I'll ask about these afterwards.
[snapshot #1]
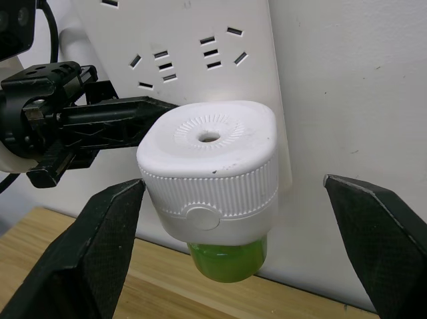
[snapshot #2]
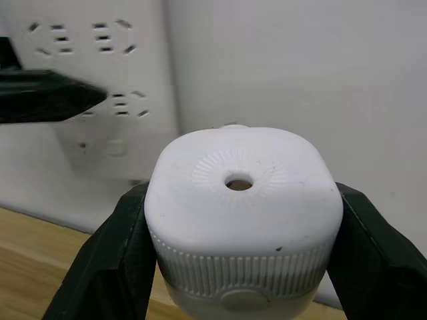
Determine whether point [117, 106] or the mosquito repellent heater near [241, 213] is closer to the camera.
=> mosquito repellent heater near [241, 213]
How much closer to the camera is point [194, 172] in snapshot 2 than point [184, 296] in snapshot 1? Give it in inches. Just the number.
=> 9.8
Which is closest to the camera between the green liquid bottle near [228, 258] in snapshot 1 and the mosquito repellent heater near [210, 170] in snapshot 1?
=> mosquito repellent heater
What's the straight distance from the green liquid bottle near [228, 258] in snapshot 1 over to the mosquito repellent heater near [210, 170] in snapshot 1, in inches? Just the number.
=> 2.0
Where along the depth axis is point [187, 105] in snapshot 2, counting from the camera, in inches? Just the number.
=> 7.3
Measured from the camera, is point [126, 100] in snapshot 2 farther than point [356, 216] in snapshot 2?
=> yep
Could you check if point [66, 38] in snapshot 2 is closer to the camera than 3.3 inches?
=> nope
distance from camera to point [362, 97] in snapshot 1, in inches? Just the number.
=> 5.9
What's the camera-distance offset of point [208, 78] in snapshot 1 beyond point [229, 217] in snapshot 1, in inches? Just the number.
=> 1.4
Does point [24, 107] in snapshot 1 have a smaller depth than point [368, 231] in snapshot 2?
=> nope
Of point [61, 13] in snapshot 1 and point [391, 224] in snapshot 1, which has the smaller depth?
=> point [391, 224] in snapshot 1
